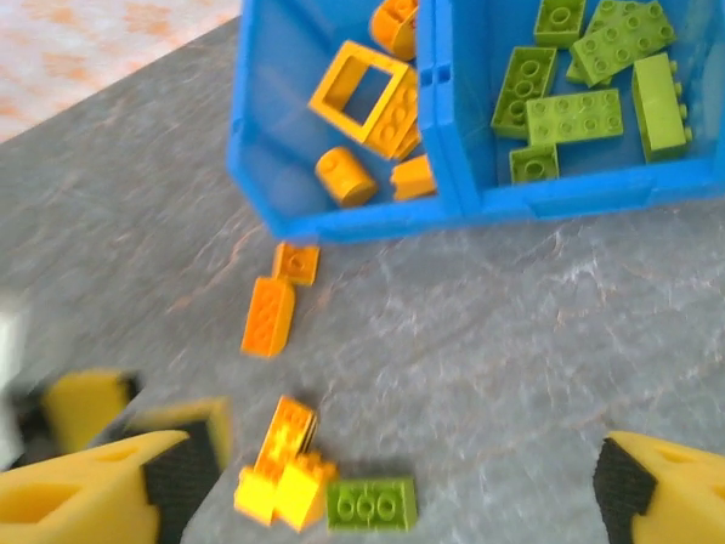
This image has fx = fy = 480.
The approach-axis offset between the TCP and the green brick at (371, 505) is 164mm.
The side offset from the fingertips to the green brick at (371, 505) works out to 17mm left.
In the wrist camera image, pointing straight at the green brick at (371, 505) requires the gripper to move down.
